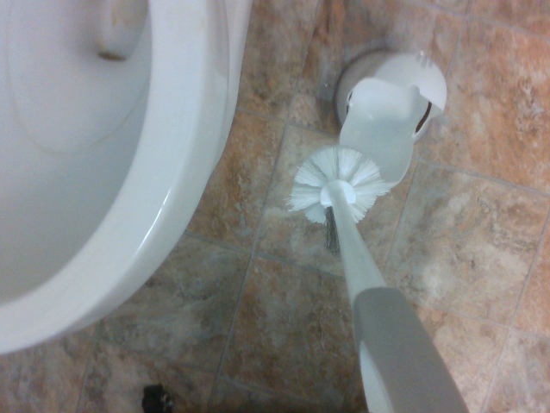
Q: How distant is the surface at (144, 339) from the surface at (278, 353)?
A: about 15.8cm
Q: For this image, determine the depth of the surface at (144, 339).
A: about 61.4cm
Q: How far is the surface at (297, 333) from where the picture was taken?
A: about 60.4cm
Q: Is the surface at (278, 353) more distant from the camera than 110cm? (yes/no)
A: no
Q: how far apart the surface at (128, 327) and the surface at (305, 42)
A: about 38.0cm
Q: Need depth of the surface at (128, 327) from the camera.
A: about 61.3cm
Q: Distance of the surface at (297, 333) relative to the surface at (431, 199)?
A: about 21.4cm
